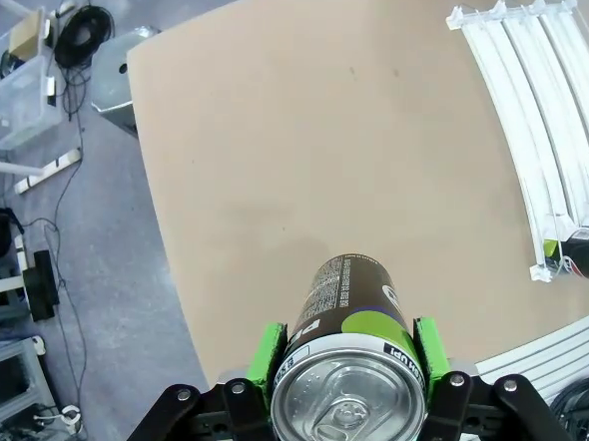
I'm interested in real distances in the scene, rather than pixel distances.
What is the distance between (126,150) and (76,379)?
4.007 ft

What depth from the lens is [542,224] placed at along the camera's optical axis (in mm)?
406

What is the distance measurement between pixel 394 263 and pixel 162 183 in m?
0.337

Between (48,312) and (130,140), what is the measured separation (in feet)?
3.205

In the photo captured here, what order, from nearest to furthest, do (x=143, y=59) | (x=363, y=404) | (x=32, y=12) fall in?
(x=363, y=404)
(x=143, y=59)
(x=32, y=12)

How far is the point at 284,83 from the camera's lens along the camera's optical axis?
0.460 meters

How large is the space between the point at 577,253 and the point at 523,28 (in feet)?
1.098

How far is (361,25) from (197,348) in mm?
514

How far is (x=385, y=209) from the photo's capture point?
44.6 centimetres

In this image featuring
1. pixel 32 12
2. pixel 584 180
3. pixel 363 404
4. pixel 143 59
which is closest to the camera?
pixel 363 404

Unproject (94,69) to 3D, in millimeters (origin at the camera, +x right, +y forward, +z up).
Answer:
(-634, 959, 489)

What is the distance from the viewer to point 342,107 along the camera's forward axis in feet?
1.477

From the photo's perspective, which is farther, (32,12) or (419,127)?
(32,12)

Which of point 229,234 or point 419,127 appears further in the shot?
point 229,234

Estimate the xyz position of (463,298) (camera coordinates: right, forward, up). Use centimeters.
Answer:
(22.4, 43.3, -10.1)

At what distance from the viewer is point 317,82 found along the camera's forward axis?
45.4cm

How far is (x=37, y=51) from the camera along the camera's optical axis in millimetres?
1406

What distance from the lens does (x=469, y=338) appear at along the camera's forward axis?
43.2 cm

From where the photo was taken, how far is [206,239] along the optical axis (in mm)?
480

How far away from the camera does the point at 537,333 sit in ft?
1.364

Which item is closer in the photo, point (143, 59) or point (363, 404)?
point (363, 404)

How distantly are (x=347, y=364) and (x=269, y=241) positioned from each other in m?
0.370

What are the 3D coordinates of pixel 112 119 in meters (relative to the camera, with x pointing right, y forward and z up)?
(-0.571, 1.007, 0.324)
